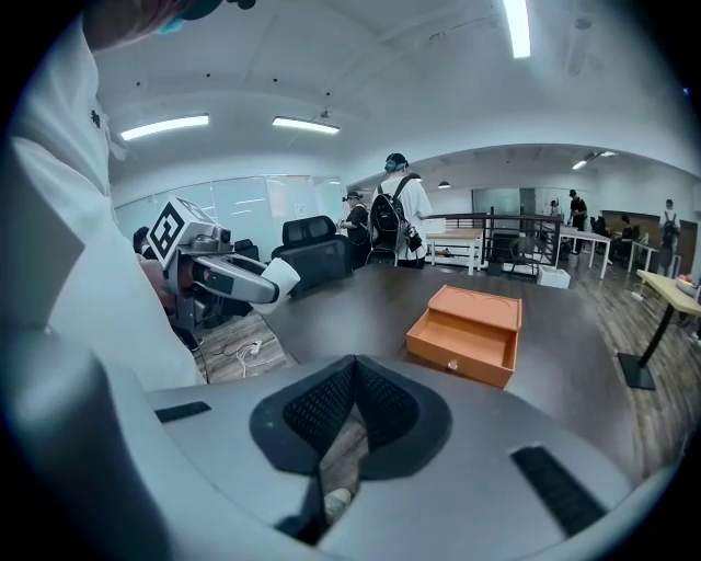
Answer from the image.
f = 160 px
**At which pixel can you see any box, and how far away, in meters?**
(470, 333), 0.40 meters

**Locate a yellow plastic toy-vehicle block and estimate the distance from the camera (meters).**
I can't tell, because I don't see any yellow plastic toy-vehicle block.

